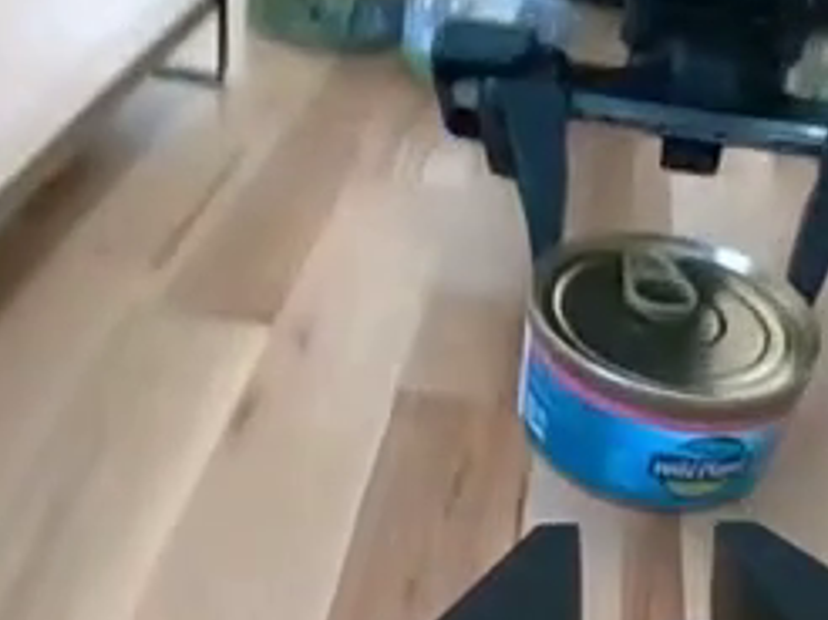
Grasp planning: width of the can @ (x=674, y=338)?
7.3 cm
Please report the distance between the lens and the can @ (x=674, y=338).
29.8 cm
